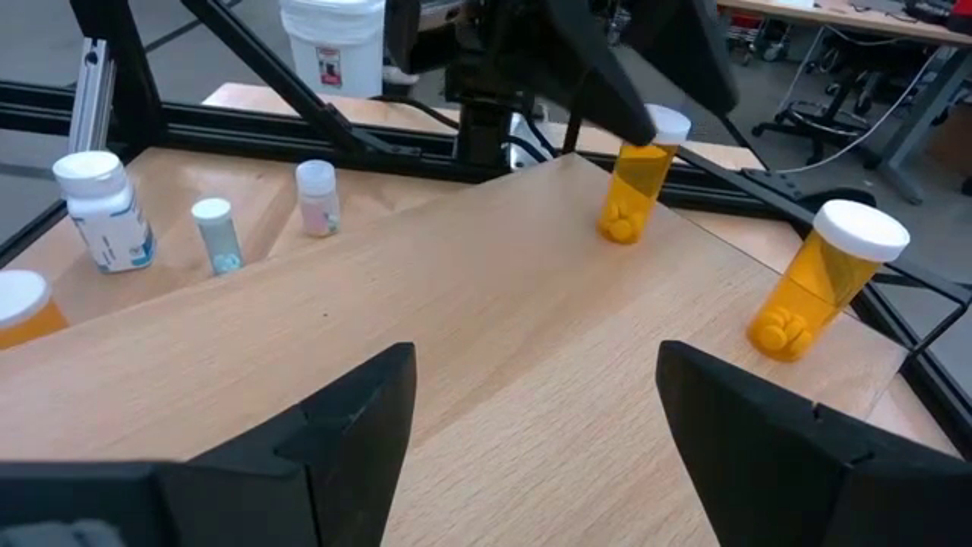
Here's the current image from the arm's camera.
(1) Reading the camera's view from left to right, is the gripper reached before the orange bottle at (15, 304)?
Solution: No.
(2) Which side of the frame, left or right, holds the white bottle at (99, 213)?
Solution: Left.
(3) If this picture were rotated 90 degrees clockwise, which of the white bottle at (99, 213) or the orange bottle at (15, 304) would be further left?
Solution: The orange bottle.
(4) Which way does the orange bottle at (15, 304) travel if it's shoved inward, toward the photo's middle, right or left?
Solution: Right.
